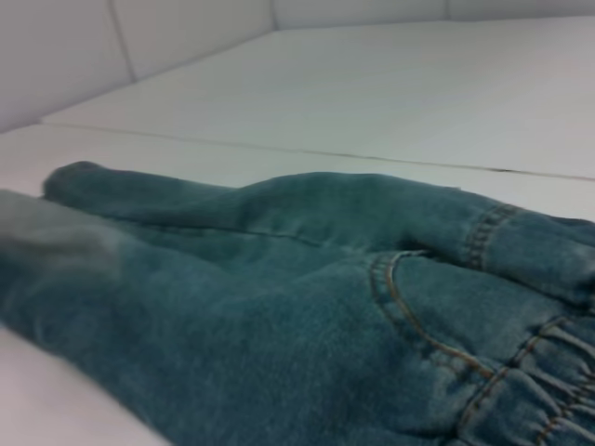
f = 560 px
**Question:** quick q: the surface at (456, 160) under 200 mm from the cam?
**Answer:** No

**Question:** Who's closer to the camera, the surface at (229, 335) or the surface at (211, 190)?
**Answer:** The surface at (229, 335) sits closer.

**Question:** the depth at the shorts at (306, 306)?
**Answer:** About 244 mm.

